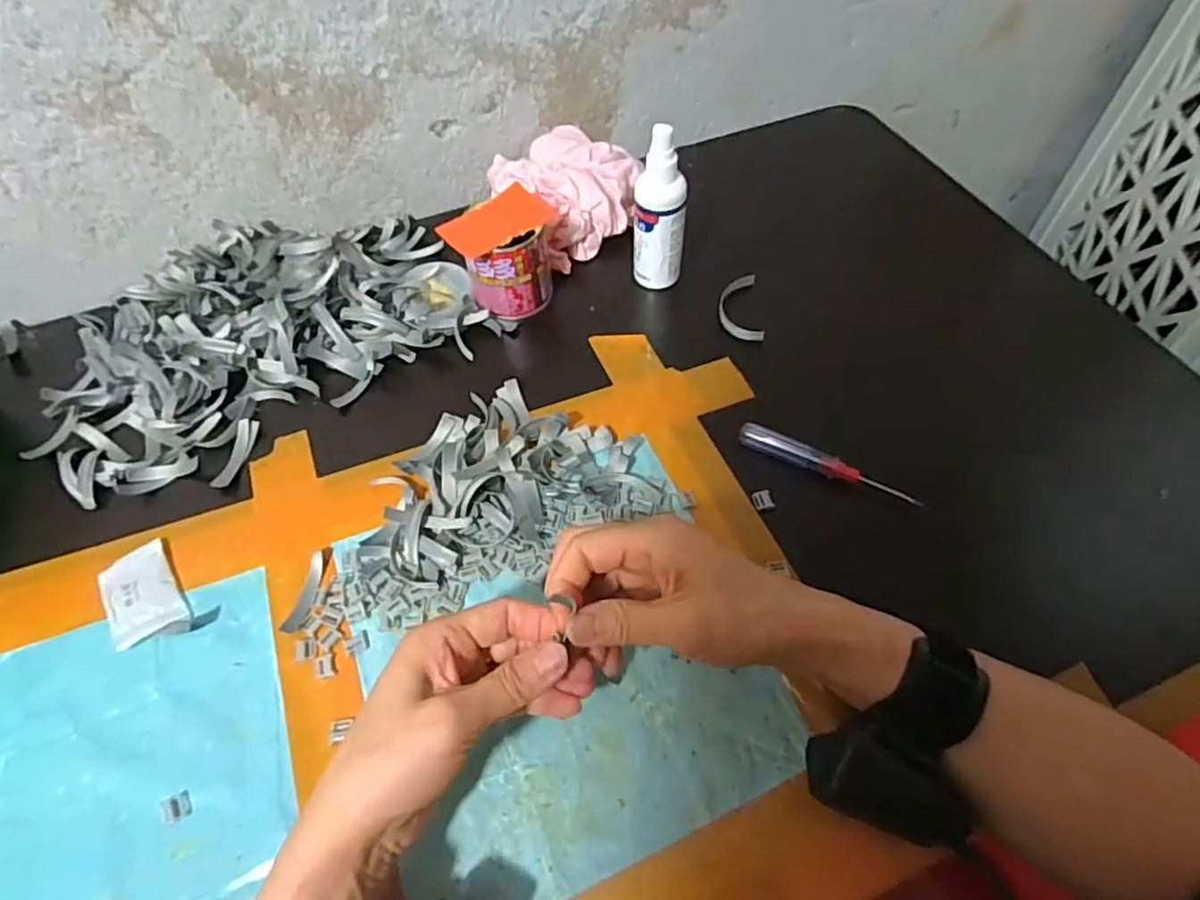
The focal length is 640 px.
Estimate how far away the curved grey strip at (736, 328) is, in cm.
52.1
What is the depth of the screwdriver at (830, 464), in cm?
42.8
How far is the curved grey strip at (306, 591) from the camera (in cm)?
39.3
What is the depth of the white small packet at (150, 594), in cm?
39.4
